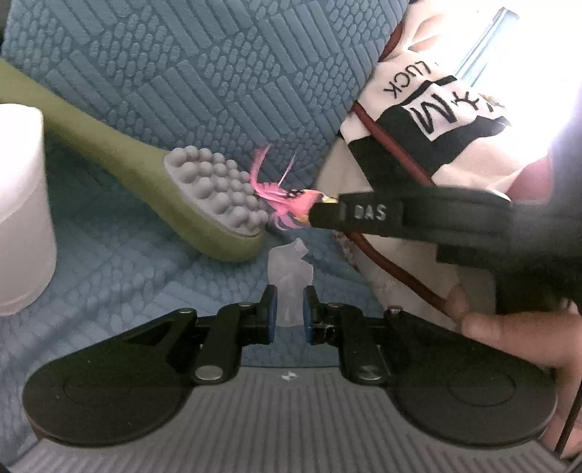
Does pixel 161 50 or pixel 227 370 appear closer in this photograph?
pixel 227 370

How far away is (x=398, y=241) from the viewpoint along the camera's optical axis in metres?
0.250

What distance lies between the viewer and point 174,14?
0.143m

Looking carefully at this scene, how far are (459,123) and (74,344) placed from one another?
357 millimetres

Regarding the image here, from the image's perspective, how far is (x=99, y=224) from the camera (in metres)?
0.186

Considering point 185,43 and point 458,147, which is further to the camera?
point 458,147

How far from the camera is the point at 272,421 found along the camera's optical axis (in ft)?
0.149

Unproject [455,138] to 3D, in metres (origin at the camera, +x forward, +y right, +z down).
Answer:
(0.217, 0.155, -0.087)

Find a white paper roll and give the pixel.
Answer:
(22, 203)

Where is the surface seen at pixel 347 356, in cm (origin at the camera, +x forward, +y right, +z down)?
(6.8, 1.5, 3.4)

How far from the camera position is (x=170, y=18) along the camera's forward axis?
0.144 m

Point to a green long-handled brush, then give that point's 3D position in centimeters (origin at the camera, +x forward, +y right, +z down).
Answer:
(215,203), at (18.5, -5.3, -1.8)

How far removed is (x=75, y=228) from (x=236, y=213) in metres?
0.137

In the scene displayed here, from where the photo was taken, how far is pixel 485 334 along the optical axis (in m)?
0.081

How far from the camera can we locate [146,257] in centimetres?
19.1

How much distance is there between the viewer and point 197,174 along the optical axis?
18.6 cm

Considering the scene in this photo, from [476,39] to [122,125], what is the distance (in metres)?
3.537

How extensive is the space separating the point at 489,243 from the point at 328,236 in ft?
0.802

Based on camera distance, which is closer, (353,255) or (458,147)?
(458,147)
